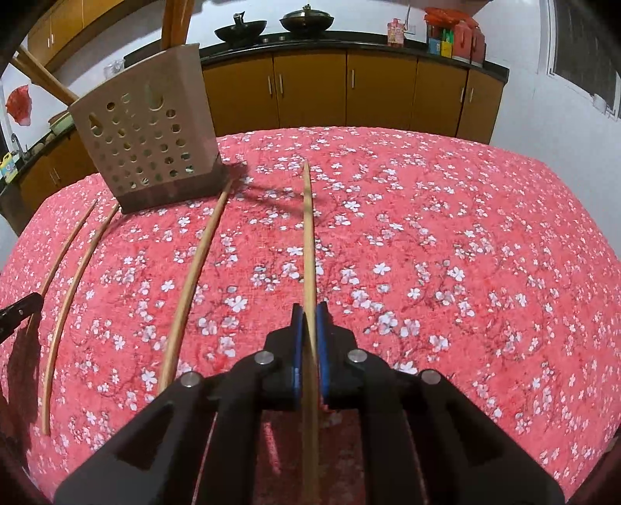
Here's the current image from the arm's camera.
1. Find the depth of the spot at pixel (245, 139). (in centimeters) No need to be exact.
Its depth is about 29 cm.
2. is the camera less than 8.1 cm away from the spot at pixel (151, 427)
Yes
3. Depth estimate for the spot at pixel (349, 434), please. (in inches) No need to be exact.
Maybe 3 in.
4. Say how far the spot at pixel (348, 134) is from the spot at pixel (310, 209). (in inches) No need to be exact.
Just about 7 in.
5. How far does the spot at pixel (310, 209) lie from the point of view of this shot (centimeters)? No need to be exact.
Depth: 18 cm.
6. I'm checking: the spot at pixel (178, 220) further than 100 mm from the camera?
Yes
